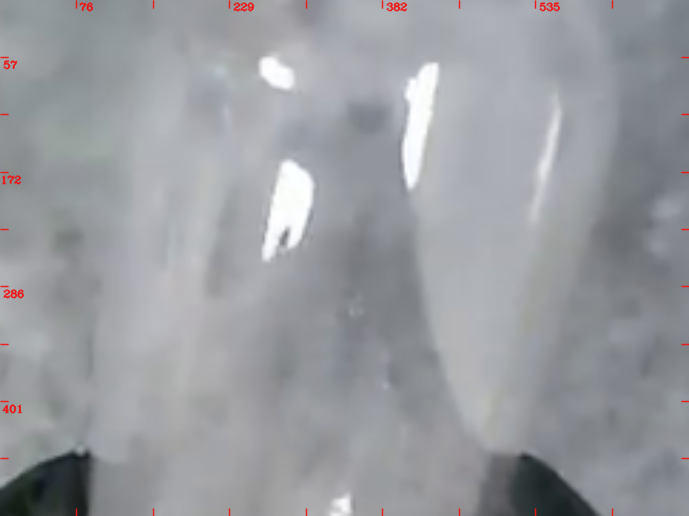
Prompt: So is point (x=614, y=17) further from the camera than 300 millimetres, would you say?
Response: nope

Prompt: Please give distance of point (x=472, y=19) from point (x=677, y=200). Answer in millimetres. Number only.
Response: 33

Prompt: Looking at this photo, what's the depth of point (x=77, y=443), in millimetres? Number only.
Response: 134

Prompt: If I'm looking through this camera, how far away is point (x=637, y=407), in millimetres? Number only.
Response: 136

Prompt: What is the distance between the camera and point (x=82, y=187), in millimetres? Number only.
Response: 126

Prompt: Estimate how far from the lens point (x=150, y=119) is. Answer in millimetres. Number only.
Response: 119

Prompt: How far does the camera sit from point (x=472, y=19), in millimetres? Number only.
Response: 108

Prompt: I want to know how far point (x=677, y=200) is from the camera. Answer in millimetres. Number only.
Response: 125

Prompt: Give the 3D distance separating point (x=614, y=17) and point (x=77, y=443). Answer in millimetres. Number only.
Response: 75

